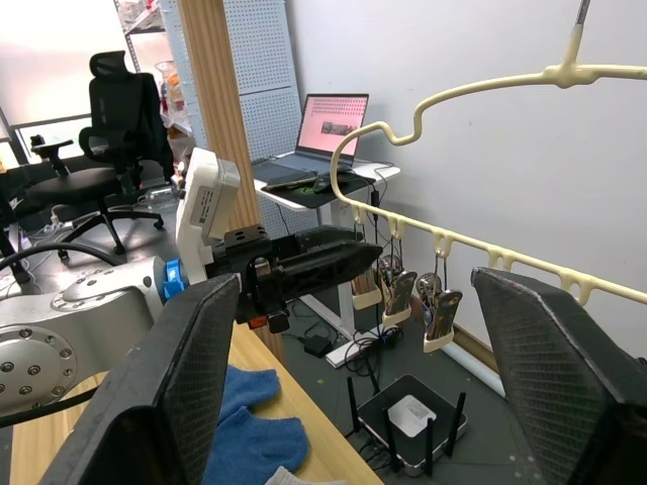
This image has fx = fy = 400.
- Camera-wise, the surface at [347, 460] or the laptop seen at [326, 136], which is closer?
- The surface at [347, 460].
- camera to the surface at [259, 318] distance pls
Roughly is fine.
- 25 cm.
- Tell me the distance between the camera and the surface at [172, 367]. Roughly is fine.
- 6 cm.
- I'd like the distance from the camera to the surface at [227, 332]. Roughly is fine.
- 9 cm.
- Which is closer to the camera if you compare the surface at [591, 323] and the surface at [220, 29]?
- The surface at [591, 323].
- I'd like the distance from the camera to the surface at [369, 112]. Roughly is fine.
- 140 cm.
